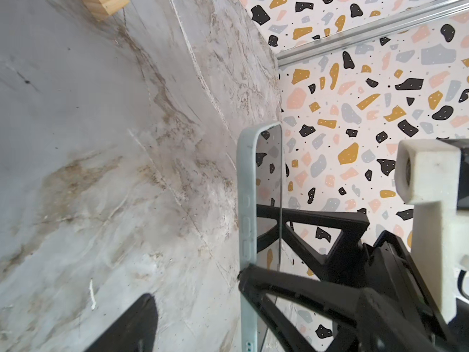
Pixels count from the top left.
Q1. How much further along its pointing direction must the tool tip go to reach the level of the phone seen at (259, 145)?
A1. It's 6.1 cm.

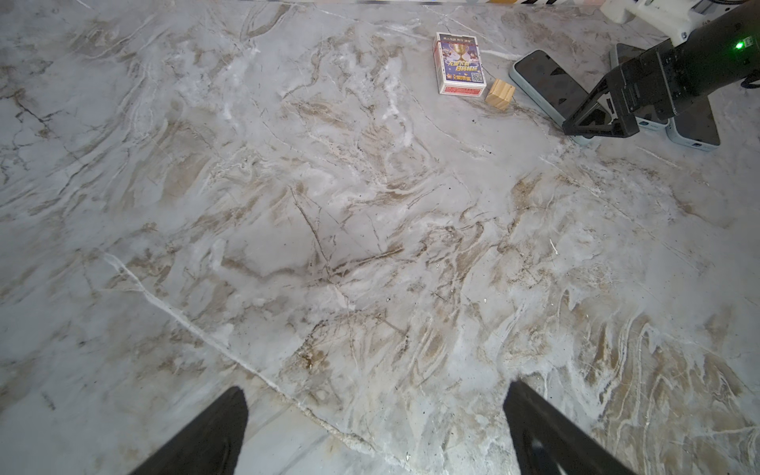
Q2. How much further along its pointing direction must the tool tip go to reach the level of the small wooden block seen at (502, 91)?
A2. It's 35.0 cm.

